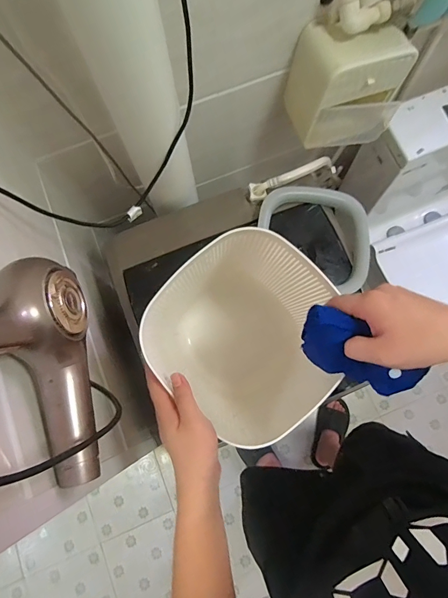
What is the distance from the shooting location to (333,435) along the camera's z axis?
4.347 ft

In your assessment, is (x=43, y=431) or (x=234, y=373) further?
(x=234, y=373)

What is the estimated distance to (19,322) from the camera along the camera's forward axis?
0.318 m

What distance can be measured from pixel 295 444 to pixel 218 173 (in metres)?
1.040

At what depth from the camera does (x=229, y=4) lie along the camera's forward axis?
65.6 centimetres

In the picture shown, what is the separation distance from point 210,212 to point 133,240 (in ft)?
0.568

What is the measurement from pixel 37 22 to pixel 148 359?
20.01 inches

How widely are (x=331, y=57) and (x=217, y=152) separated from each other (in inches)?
15.10

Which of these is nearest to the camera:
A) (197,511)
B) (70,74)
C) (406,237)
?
(197,511)

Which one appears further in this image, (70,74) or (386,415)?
(386,415)

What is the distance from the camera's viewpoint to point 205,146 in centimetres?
98.9

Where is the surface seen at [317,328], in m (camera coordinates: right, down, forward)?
(0.105, 0.034, 0.405)

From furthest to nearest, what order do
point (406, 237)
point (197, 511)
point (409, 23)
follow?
point (406, 237)
point (409, 23)
point (197, 511)

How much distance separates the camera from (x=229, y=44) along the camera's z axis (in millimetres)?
711

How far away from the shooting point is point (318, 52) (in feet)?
2.339

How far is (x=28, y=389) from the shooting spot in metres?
0.389

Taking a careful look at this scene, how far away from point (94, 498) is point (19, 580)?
37.7 centimetres

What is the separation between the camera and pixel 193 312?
0.675m

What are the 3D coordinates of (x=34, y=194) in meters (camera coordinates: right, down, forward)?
(-0.353, -0.195, 0.682)

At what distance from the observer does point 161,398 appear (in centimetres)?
41.5

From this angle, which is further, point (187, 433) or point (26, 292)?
point (187, 433)

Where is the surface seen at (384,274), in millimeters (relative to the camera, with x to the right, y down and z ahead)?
(523, -80, 1166)

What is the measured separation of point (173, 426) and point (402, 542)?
0.769ft
